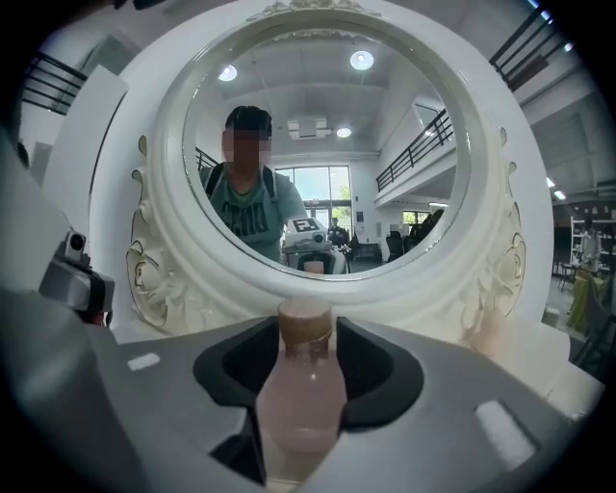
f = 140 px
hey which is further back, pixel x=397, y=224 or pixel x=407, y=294 pixel x=397, y=224
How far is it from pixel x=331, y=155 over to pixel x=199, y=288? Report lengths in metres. 5.620
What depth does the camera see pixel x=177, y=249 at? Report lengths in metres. 0.116
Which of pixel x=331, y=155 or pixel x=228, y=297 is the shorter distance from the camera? pixel x=228, y=297
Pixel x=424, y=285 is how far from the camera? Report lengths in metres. 0.122
